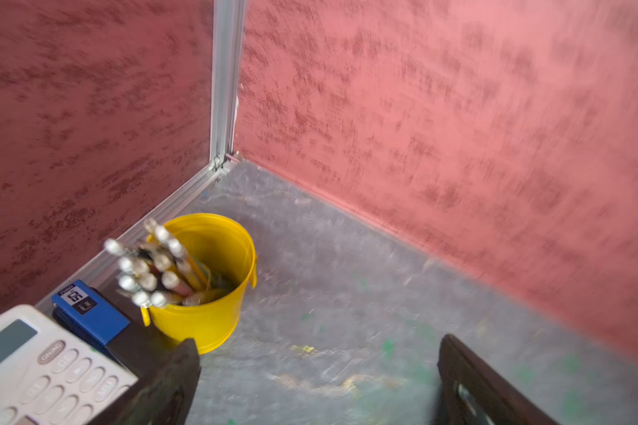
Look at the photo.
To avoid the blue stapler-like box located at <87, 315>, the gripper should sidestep right.
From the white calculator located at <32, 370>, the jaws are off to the right as seen in the photo.
